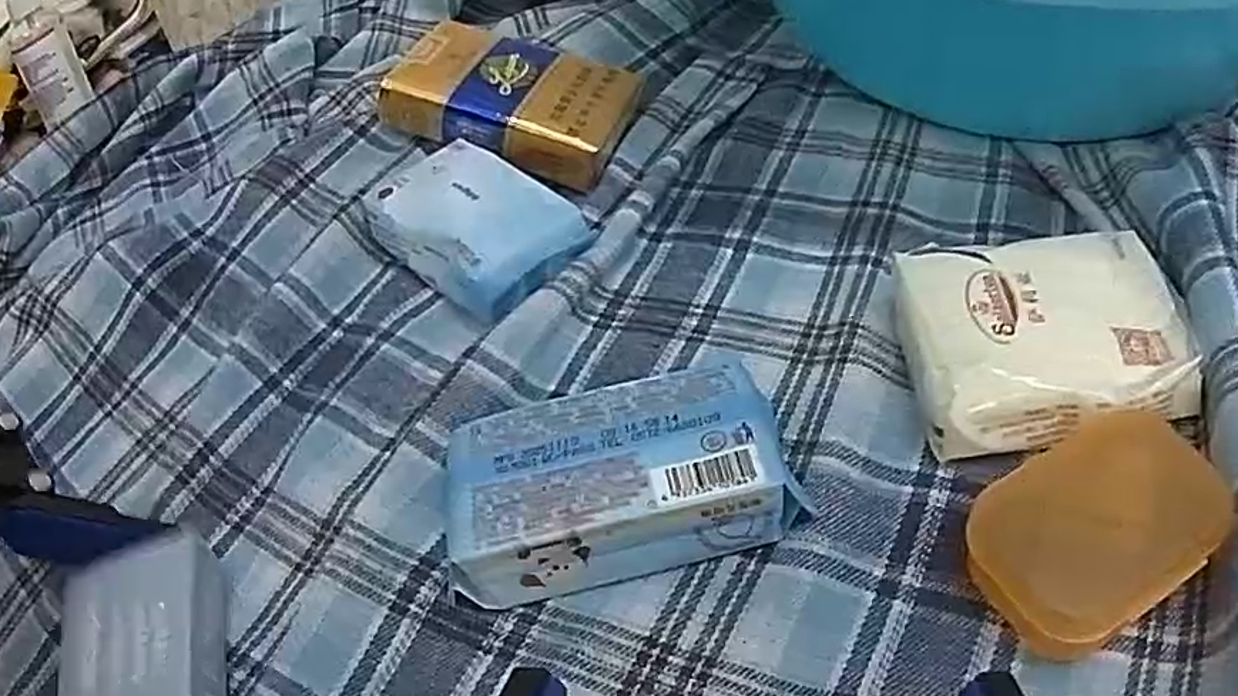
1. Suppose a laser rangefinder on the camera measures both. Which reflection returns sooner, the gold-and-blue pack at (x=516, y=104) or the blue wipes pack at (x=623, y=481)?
the blue wipes pack
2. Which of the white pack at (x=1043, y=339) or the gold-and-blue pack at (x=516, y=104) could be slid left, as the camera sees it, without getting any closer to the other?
the gold-and-blue pack
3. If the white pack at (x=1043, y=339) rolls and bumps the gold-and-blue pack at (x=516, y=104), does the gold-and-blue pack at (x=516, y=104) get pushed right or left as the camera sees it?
left
